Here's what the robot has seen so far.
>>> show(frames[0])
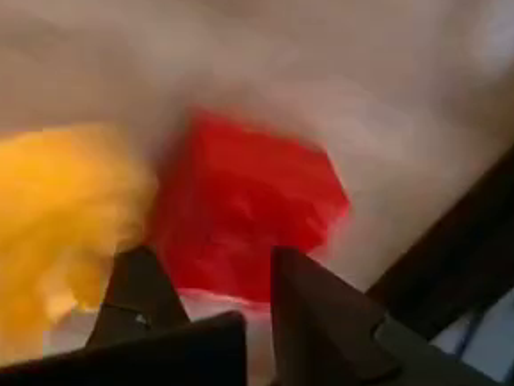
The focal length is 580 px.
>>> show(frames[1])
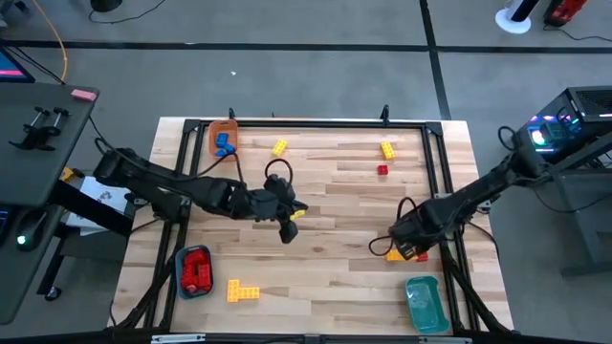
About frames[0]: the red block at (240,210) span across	37 mm
